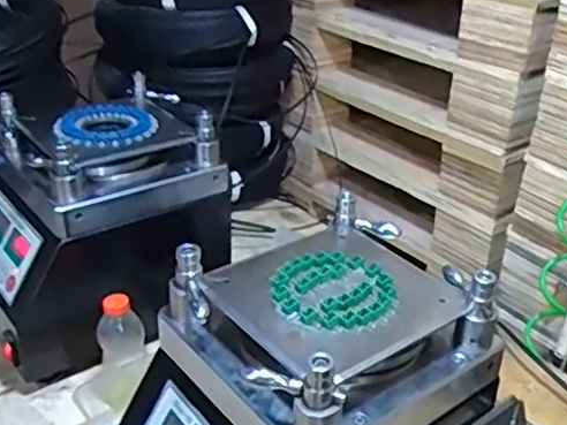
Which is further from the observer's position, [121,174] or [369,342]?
[121,174]

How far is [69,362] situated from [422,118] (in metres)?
0.672

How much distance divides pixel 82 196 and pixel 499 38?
0.619m

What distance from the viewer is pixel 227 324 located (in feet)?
1.966

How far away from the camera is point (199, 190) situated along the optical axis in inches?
35.06

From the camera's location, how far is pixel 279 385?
48.3 centimetres

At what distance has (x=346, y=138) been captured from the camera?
4.397 feet

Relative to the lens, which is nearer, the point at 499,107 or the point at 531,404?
the point at 531,404

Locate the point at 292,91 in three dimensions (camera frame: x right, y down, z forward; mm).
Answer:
(19, -233, 1338)

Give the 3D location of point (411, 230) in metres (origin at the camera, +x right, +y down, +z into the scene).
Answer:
(0.262, 0.038, 1.388)

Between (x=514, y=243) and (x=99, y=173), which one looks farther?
(x=514, y=243)

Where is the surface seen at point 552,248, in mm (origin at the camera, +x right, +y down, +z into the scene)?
(398, 53, 987)

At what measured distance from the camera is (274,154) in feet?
4.276

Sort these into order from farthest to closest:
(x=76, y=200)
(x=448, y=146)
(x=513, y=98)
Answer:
(x=448, y=146) → (x=513, y=98) → (x=76, y=200)

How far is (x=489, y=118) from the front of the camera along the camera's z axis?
1.032m

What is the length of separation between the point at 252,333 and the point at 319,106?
2.879 feet

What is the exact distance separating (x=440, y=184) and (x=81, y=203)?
0.630 metres

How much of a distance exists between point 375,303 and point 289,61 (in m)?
0.814

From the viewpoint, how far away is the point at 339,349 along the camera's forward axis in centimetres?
51.7

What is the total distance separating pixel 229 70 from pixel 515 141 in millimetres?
490

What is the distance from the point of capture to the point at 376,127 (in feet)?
5.128

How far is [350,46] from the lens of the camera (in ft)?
4.455

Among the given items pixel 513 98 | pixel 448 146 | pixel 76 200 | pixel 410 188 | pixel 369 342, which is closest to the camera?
pixel 369 342
